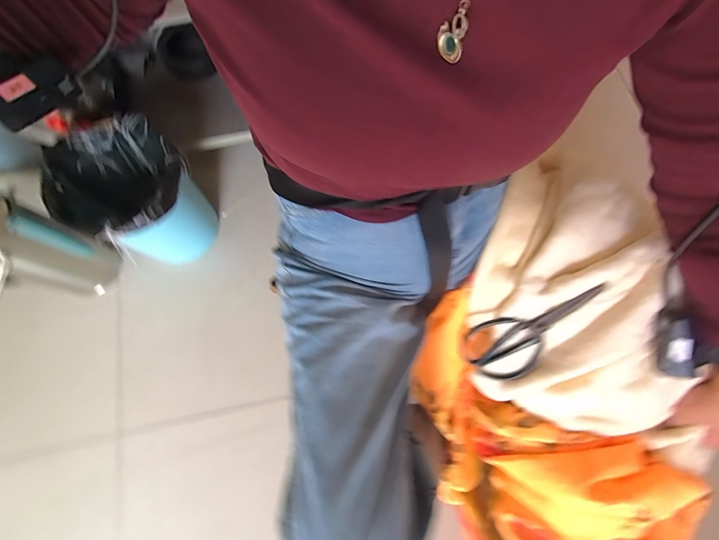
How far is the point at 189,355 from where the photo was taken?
80.0cm

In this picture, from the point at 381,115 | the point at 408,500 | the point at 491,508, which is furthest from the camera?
the point at 491,508

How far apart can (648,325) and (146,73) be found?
1154mm

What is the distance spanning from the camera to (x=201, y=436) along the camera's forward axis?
2.463 ft

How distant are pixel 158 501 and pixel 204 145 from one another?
2.705 feet

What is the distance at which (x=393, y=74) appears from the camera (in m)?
0.188

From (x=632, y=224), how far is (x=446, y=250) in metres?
0.229

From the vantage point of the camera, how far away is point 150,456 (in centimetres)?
73.6

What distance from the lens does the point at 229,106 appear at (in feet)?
2.590

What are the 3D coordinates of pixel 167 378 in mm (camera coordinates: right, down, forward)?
(-475, 267, 790)

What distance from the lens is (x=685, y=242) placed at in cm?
29.2

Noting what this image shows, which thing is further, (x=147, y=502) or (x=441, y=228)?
(x=147, y=502)

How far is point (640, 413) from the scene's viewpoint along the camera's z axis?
39.4 cm

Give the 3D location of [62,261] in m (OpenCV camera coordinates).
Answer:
(-0.669, -0.018, 0.718)

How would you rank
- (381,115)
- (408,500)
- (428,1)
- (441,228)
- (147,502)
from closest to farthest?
(428,1)
(381,115)
(441,228)
(408,500)
(147,502)

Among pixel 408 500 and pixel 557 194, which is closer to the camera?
pixel 408 500

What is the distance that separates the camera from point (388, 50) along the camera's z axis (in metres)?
0.181

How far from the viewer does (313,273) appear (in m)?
0.400

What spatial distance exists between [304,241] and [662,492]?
524mm

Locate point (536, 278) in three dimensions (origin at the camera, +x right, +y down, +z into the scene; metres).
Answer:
(0.216, 0.010, 0.389)

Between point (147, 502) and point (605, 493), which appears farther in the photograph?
point (147, 502)

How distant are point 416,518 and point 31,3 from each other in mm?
609

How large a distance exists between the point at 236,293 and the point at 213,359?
0.173 meters
